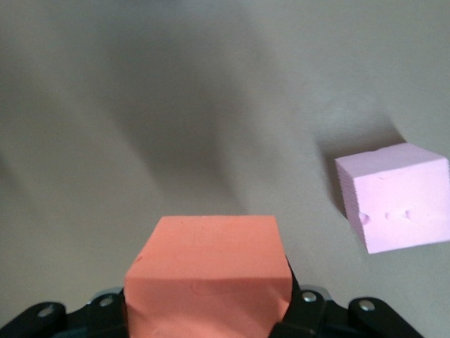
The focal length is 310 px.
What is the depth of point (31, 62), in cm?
27.3
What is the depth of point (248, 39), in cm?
25.0
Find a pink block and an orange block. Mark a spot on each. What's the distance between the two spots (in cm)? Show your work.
Pink block: at (397, 193), depth ≈ 20.9 cm
Orange block: at (209, 277), depth ≈ 11.1 cm
Difference in the image plane ≈ 12.2 cm
Depth difference = 20.9 − 11.1 = 9.8 cm
Straight-line distance = √(difference in the image plane² + depth difference²) = √(12.2² + 9.8²) = 15.6 cm
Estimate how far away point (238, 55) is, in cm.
25.4
